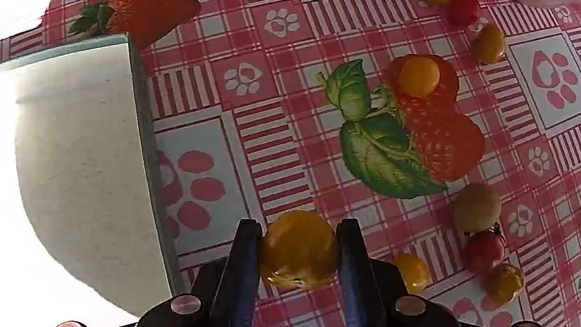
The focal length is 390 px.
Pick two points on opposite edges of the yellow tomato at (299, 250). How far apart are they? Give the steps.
Physical span ≈ 2.4 cm
Opposite edges: (299, 208), (299, 288)
Apparent span = 288 - 208 = 80 px
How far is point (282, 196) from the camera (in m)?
0.187
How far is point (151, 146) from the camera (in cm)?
16.9
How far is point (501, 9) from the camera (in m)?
0.241
